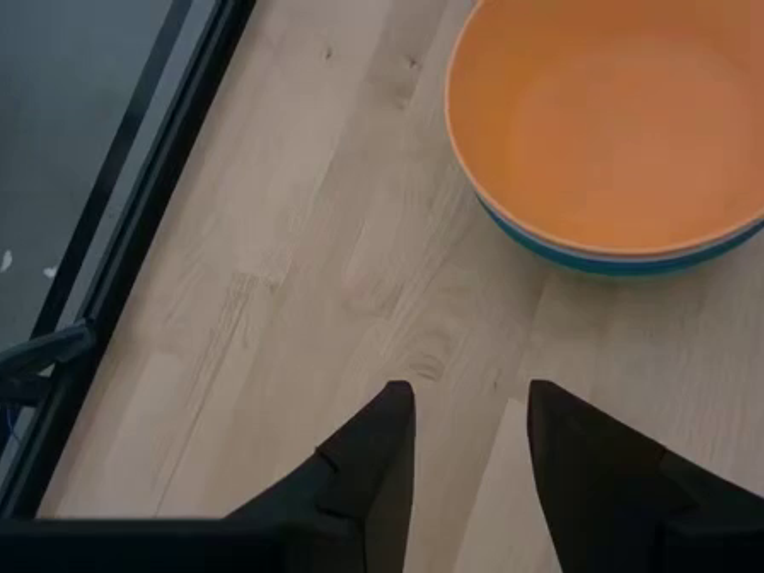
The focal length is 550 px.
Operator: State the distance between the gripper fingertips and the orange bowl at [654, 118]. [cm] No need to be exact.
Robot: 23 centimeters.
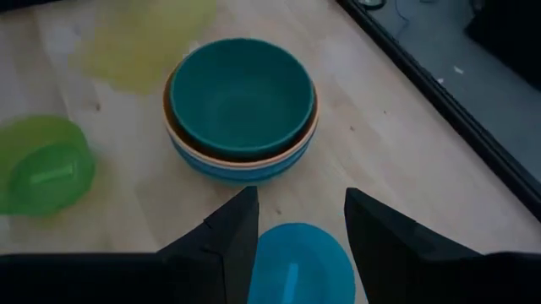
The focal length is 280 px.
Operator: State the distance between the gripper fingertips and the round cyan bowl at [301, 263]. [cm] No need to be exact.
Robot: 24 centimeters.
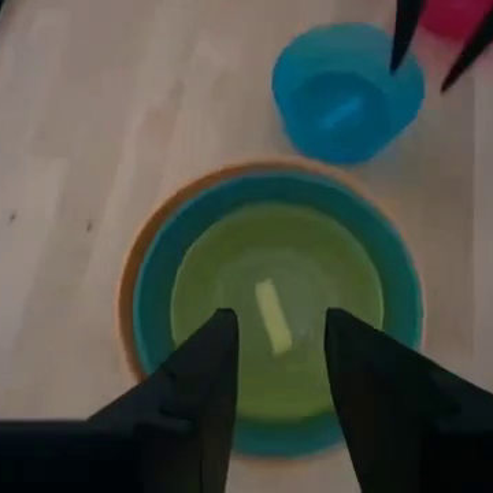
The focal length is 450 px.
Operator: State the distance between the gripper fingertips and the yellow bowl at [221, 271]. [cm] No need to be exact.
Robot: 16 centimeters.
